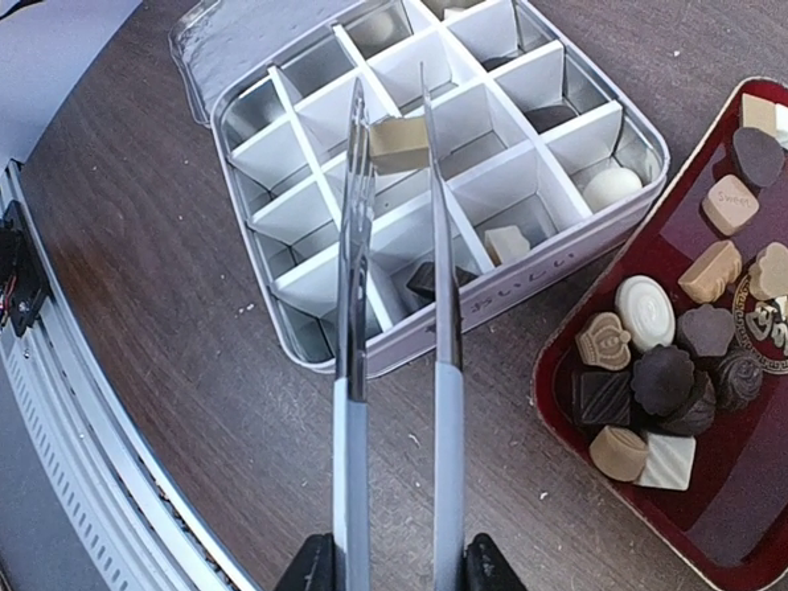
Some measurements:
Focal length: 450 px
Along the gripper frame's vertical axis, how far is the red tray at pixel <743, 529> from where the gripper points? Use mm. A rough figure will do.
Down by 69 mm.

Based on the wrist camera, what up or down move of the end effector aligns it with the white round at pixel <611, 187>? Use mm. A rough figure will do.
Up by 67 mm.

how far is the loose chocolates at pixel <660, 381> away from the gripper tips
Use mm. A rough figure will do.
Roughly 135 mm.

What's the distance to the red tray at pixel <743, 529> from the camera position? Use mm. A rough figure will do.
Roughly 152 mm.

How far ahead along the tool axis is the white round at pixel <611, 187> from the TCP? Use mm. A rough figure will do.
Roughly 128 mm.

